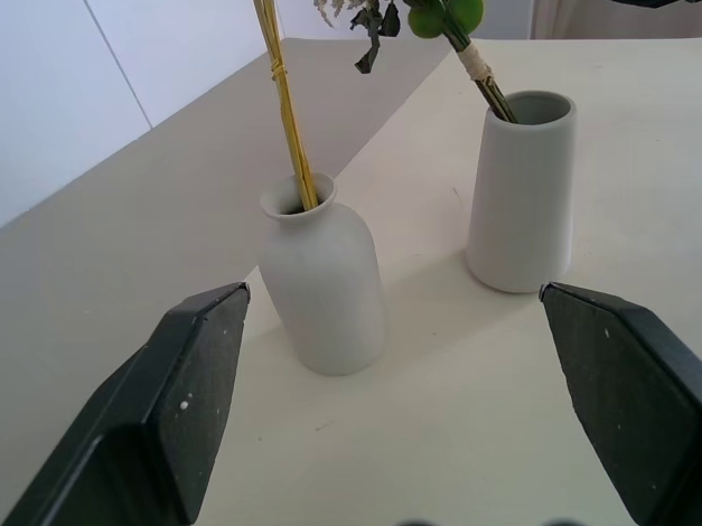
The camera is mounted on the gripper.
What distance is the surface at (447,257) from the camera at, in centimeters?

38.6cm

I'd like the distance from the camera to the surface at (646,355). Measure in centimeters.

6.6cm

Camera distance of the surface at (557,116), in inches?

11.2in

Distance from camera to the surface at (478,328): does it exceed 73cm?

No

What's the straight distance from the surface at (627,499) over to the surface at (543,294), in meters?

0.044m

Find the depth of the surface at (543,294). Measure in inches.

4.0in

